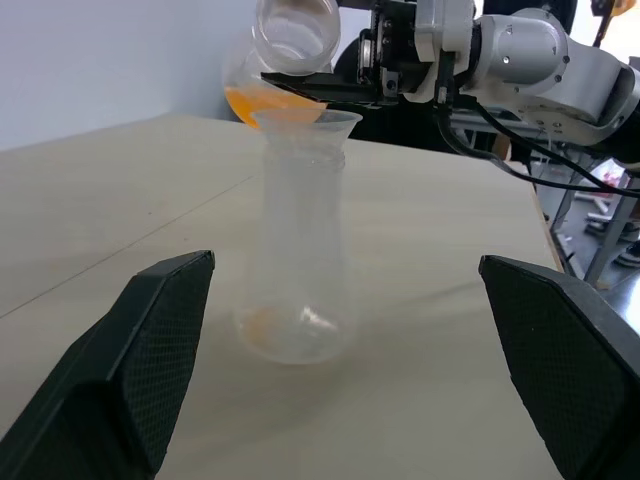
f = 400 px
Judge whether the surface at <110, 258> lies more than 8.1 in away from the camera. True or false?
True
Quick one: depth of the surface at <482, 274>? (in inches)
4.0
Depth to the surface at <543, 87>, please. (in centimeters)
26.7
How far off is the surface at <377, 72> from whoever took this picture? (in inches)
9.9
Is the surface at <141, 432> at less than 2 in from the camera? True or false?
False
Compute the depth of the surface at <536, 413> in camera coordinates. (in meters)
0.076
